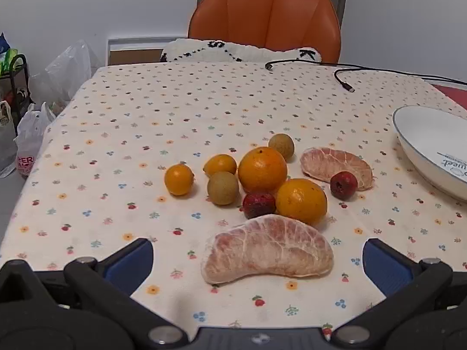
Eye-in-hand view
Operator: If the brown-green round fruit at pixel x=223, y=185 were nudged slightly to the right in the image, would the gap between it and the small red fruit at pixel x=342, y=183 in the photo shrink?
(A) yes
(B) no
Robot: A
Operator: If the small red fruit at pixel x=342, y=183 is struck on the side facing away from the brown-green round fruit at pixel x=223, y=185, which way does it get knocked from the camera's view, right or left?
(A) left
(B) right
Robot: A
